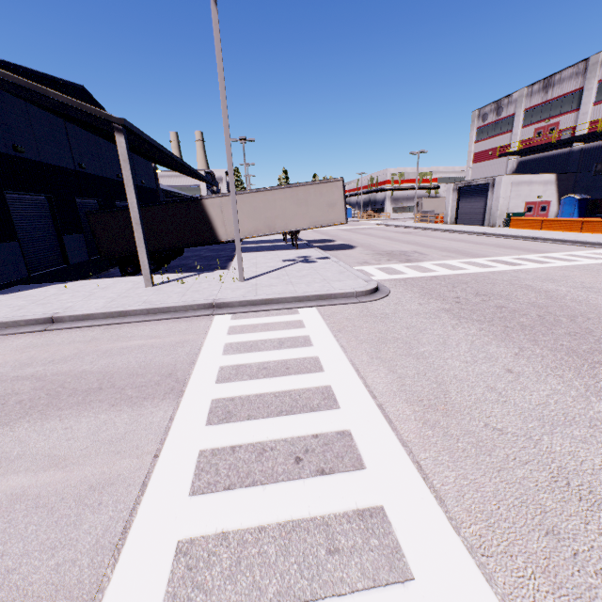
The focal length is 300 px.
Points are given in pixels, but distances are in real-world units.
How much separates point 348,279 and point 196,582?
369 inches

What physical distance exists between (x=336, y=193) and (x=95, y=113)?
42.5 ft

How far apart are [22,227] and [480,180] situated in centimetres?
3774

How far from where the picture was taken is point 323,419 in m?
4.09

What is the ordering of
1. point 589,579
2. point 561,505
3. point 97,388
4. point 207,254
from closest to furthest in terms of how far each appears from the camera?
point 589,579, point 561,505, point 97,388, point 207,254

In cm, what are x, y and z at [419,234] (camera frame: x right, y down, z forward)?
(1161, -647, 2938)

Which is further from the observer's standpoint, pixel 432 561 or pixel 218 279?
pixel 218 279

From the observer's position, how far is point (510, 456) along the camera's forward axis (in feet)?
11.0

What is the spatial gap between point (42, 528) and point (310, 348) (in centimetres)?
443

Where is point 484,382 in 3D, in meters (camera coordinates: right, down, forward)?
(2.91, 1.29, 4.76)

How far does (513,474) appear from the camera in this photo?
3133 mm

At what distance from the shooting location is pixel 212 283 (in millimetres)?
11180

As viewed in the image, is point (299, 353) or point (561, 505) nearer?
point (561, 505)

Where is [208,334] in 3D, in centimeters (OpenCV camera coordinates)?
(-221, 80, 717)

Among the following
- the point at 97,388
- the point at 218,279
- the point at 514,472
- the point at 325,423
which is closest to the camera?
the point at 514,472

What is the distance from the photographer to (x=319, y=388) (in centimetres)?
478

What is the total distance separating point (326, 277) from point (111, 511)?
9.32 m

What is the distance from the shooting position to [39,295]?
10492 millimetres

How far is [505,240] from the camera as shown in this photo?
22.2 metres

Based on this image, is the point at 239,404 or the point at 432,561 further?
the point at 239,404

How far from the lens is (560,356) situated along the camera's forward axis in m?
5.46

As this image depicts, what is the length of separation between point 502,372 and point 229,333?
5.53 meters

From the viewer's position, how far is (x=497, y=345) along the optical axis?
5.96m
